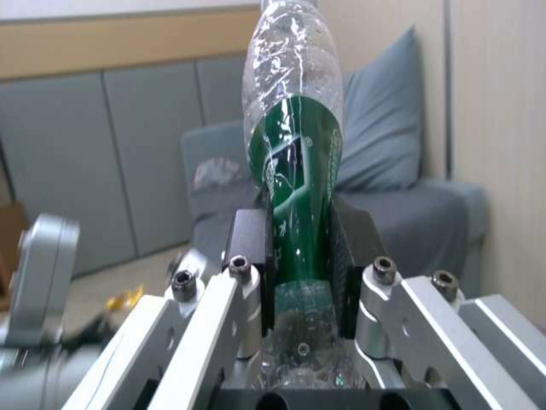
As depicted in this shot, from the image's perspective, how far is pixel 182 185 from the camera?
1800 millimetres

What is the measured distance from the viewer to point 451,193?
0.772m

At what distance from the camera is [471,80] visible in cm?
77.8

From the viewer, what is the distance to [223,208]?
108.1 centimetres

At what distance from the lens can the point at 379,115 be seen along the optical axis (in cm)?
92.9

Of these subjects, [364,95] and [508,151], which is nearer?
[508,151]

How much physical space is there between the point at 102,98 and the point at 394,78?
1.521 metres

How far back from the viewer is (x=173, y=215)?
1.806m

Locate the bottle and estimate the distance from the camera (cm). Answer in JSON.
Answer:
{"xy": [296, 164], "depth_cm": 12.2}

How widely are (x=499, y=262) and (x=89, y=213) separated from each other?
1.917m

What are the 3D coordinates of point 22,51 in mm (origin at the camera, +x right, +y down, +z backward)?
(-1279, -594, -1405)

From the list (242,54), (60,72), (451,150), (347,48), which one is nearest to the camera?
(451,150)

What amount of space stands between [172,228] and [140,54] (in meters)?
0.803

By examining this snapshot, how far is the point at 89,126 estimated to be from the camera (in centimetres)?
155.5

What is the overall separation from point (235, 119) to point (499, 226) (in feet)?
4.920

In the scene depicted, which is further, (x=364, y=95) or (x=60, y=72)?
(x=60, y=72)

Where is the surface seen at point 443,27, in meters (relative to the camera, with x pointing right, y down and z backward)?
(0.502, -0.400, -0.819)

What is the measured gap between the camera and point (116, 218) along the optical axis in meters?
1.675
